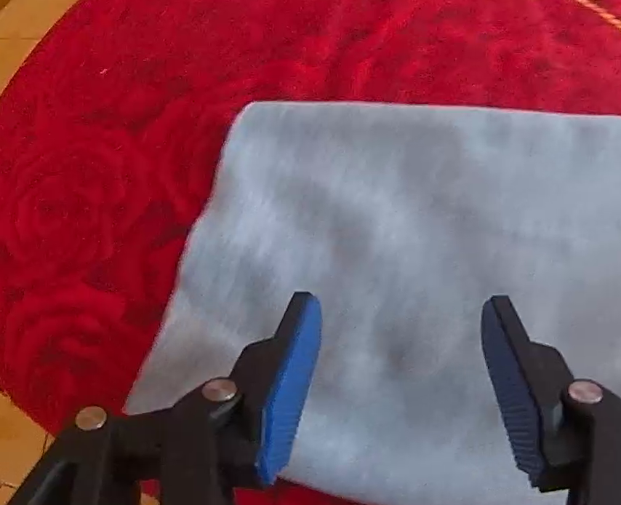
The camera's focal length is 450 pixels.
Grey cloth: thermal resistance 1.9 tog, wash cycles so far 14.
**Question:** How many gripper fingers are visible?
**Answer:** Two

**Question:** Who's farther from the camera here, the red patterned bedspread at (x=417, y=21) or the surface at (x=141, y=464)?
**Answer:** The red patterned bedspread at (x=417, y=21)

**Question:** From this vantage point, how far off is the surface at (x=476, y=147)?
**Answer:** 16.2 cm

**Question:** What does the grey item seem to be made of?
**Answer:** Woven fabric

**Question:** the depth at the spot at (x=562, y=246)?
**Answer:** 14.5 cm

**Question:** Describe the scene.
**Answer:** A piece of grey cloth lies spread out on a red surface with a rose pattern. Two black gripper jaws with blue pads reach in from the bottom, open above the cloth. Bits of a tan, tile-like surface show at the left edge.

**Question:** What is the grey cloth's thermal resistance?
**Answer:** 1.9 tog

